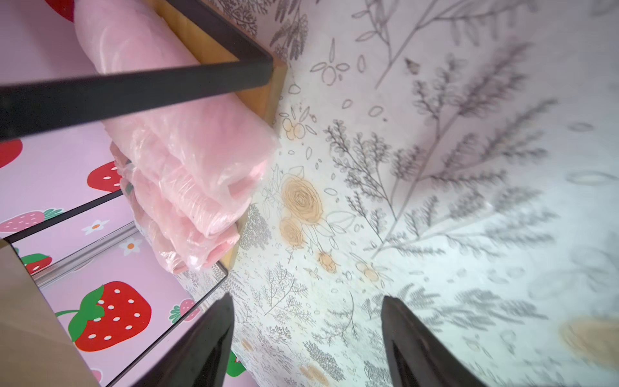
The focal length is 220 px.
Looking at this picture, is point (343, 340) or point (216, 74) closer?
point (216, 74)

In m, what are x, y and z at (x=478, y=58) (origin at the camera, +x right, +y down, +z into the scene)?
(0.062, -0.044, 0.078)

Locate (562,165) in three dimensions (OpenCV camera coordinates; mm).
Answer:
(92, -8, 77)

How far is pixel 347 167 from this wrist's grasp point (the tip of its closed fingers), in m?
0.077

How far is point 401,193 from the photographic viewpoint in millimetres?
118

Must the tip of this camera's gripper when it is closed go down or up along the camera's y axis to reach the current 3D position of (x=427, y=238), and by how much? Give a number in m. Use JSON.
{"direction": "up", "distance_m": 0.025}

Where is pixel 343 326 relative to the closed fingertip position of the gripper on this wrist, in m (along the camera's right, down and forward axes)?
(0.037, 0.076, 0.120)

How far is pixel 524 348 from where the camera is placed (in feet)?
0.378

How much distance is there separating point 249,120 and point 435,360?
118 millimetres

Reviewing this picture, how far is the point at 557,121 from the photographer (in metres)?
0.073

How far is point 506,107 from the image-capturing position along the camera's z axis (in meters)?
0.079

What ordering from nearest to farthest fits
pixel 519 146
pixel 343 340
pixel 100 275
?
1. pixel 519 146
2. pixel 343 340
3. pixel 100 275

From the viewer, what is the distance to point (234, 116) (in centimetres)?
11.3

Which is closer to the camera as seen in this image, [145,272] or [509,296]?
[509,296]

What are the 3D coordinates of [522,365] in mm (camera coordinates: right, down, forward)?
(121, 91, 121)

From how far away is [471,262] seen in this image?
11.2 centimetres

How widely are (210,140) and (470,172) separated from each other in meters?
0.124

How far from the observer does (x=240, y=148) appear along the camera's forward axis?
4.47 inches

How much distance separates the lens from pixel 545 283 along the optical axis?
0.096 metres

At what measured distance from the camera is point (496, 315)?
11.7 centimetres

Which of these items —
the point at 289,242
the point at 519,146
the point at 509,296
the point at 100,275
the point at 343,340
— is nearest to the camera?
the point at 519,146

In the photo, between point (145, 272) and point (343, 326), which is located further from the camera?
point (145, 272)

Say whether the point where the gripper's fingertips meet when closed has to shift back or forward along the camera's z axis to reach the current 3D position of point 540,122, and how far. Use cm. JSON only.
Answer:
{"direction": "back", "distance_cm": 1.9}

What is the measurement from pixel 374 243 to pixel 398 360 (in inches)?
2.63

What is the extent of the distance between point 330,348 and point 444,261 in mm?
198

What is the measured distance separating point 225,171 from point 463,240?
4.97 inches

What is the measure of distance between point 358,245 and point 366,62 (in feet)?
0.352
